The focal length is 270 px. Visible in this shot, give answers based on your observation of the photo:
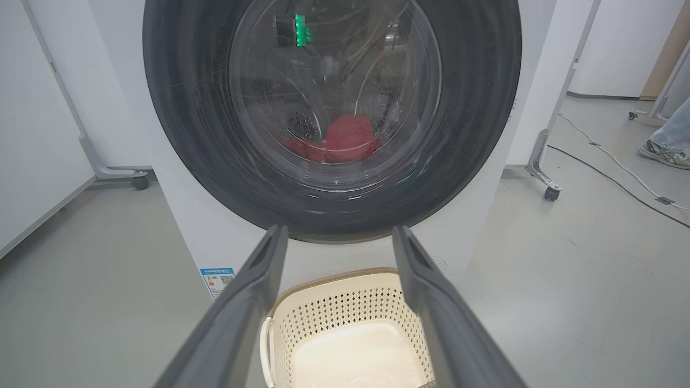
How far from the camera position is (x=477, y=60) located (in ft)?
1.075

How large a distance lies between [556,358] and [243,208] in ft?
2.119

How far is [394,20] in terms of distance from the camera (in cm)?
34.4

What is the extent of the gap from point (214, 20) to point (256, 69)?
0.079 m

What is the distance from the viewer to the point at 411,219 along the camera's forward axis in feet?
1.396

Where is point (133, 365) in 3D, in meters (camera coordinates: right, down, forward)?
(-0.402, 0.331, 0.479)

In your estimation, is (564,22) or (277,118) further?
(564,22)

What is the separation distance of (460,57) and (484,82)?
46mm

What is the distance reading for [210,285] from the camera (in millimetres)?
538

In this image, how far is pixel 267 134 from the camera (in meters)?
0.437

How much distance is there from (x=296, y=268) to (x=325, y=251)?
0.074m

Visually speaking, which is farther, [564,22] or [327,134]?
[564,22]

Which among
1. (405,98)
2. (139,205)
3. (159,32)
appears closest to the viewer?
(159,32)

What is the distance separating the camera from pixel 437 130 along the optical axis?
0.384m

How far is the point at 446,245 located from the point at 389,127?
0.860ft

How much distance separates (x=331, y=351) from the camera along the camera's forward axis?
50.4 centimetres

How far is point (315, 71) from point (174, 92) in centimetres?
19.8

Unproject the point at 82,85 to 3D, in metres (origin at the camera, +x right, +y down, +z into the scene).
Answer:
(-0.819, -0.332, 0.771)

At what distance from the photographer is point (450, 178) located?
0.396 metres

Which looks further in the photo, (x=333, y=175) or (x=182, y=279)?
(x=182, y=279)

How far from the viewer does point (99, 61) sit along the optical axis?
2.417 ft

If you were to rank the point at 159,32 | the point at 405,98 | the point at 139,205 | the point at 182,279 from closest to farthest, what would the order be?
the point at 159,32, the point at 405,98, the point at 182,279, the point at 139,205

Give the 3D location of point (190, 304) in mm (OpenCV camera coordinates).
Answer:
(-355, 259, 594)
